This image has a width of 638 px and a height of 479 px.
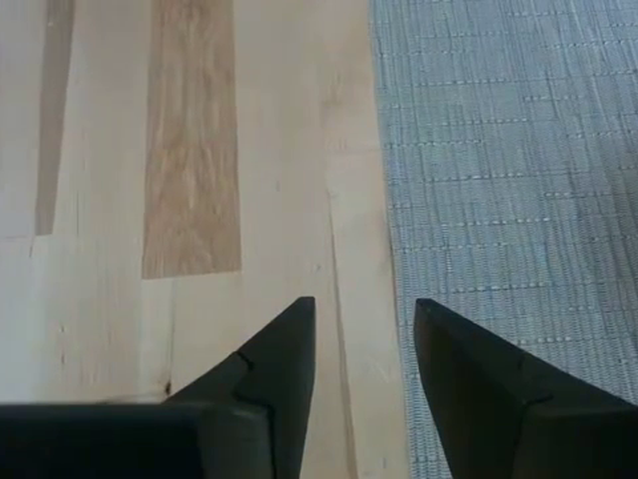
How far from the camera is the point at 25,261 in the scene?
185 mm

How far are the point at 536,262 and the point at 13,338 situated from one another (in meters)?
0.214

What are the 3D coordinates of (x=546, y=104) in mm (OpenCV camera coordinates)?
(107, -63, 200)

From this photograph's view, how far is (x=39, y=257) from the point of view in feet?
0.610

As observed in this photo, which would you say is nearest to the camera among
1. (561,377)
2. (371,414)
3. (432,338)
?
(561,377)

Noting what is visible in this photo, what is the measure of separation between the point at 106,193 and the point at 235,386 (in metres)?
0.162

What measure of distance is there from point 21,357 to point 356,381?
133mm

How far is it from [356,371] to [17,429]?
138 mm

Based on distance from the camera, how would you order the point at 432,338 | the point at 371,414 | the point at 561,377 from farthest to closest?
the point at 371,414 > the point at 432,338 > the point at 561,377

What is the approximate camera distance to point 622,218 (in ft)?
0.586

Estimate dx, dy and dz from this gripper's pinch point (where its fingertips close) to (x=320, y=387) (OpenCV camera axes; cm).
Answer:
(-1.1, 3.7, 5.3)

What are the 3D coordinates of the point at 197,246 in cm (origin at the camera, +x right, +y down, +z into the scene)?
(-5.2, 0.3, 18.4)

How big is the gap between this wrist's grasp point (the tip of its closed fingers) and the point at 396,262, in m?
0.072

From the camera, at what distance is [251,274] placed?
0.179 metres

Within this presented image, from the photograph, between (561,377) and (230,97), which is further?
(230,97)

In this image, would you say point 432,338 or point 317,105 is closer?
point 432,338

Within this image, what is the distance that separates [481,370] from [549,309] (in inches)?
4.67

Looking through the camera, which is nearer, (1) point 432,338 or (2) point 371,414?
(1) point 432,338

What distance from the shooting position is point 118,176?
19.8 centimetres

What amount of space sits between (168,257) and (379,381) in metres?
0.100

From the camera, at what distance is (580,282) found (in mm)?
170

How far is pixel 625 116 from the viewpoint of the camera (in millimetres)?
196

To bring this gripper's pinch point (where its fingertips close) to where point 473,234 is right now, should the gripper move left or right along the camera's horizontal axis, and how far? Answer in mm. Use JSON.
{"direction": "right", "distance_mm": 53}

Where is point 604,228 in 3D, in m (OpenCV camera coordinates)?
(0.119, -0.005, 0.178)

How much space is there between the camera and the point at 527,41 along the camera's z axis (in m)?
0.213

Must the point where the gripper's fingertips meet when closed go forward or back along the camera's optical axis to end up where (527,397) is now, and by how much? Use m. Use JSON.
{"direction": "back", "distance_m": 0.050}

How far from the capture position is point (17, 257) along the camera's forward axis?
186 millimetres
